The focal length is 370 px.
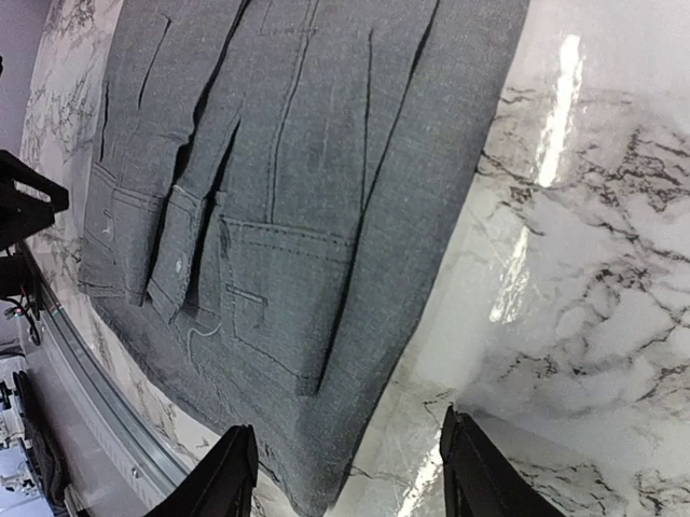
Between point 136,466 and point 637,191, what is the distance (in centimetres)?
35.5

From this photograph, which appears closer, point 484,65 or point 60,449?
point 484,65

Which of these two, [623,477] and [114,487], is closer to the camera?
[623,477]

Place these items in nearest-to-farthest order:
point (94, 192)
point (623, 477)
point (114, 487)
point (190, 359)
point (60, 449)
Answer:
point (623, 477) → point (190, 359) → point (94, 192) → point (114, 487) → point (60, 449)

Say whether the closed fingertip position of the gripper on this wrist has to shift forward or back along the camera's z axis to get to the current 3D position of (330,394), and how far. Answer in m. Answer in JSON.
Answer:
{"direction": "forward", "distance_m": 0.022}

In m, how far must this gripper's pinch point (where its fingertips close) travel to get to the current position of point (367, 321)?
0.037

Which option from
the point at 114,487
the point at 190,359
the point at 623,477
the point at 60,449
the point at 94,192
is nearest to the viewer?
the point at 623,477

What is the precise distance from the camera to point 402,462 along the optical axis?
111 millimetres

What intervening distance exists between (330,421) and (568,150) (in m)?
0.109

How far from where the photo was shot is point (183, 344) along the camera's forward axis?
0.162 metres

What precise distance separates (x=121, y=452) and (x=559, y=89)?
38.4cm

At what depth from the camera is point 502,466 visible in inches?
2.59

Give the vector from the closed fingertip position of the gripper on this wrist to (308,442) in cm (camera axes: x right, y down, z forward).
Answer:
(-1.1, 1.4, 2.7)

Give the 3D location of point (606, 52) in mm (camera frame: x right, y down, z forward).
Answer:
(70, -53, 68)

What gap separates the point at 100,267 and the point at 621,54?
0.279 m

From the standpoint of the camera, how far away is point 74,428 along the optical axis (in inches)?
14.61

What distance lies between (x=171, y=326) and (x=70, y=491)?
73.3 cm

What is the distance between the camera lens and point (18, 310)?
40.1 cm

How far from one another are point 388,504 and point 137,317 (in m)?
0.168

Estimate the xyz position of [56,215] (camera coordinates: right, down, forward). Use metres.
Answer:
(-0.289, -0.042, 0.308)

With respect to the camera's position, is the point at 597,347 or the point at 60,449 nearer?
the point at 597,347

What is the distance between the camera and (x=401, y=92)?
96 millimetres

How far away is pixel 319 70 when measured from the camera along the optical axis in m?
0.106

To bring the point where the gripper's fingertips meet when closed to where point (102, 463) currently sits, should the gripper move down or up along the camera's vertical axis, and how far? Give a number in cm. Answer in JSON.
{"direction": "down", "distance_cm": 18.2}

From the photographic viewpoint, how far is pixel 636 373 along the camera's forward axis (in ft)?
0.232

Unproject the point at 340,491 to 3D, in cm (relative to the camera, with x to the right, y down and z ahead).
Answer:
(0.2, 9.4, 12.8)

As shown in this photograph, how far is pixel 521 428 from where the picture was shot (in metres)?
0.089
